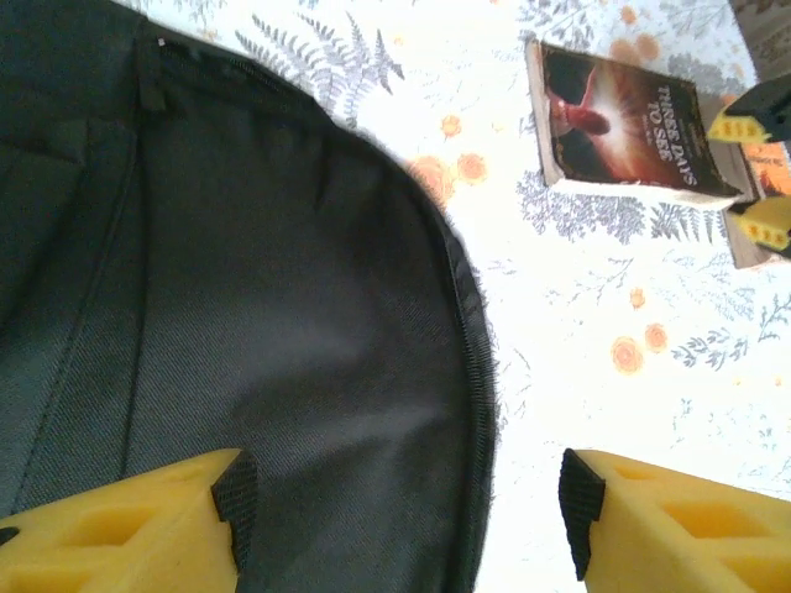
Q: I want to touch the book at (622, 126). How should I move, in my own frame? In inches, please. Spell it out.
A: right eight inches / up one inch / forward sixteen inches
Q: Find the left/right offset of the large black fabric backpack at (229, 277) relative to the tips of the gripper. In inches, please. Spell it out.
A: left three inches
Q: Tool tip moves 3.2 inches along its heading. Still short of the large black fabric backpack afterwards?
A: yes
